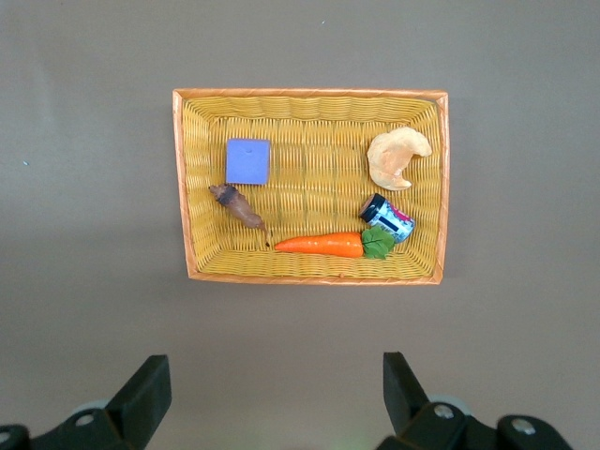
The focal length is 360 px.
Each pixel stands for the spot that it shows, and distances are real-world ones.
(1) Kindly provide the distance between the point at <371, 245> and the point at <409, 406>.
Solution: 46.8 cm
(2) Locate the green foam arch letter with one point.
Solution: This photo doesn't show any green foam arch letter.
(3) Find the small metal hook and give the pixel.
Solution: There isn't a small metal hook in this view.
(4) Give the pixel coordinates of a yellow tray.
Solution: <187, 187>
